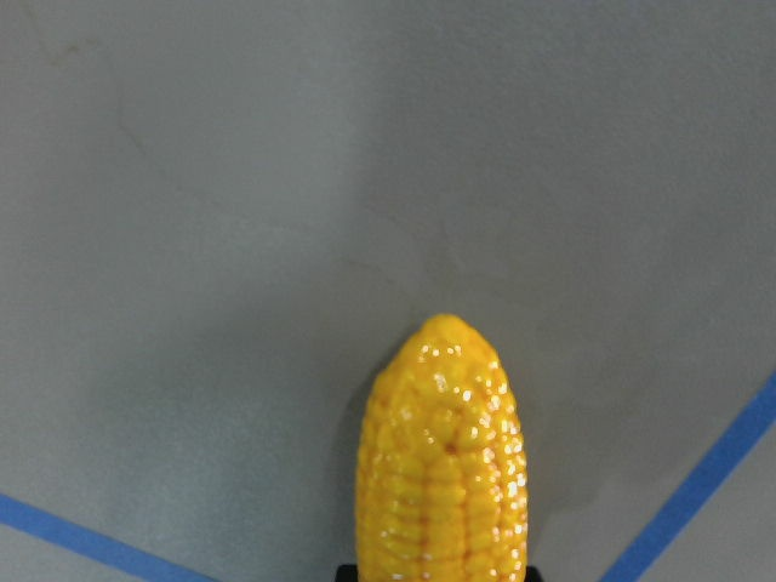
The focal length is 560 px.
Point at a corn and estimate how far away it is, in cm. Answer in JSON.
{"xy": [440, 478], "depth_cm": 12.6}
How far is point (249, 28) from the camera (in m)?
0.120
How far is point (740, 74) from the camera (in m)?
0.122
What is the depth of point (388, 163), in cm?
12.9
